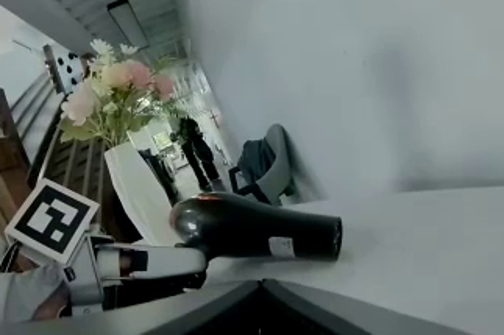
**Test: the dryer at [264, 228] width greater than 41 millimeters?
1) Yes
2) No**
1

**i need the depth for the dryer at [264, 228]
1) 116 millimeters
2) 249 millimeters**
2

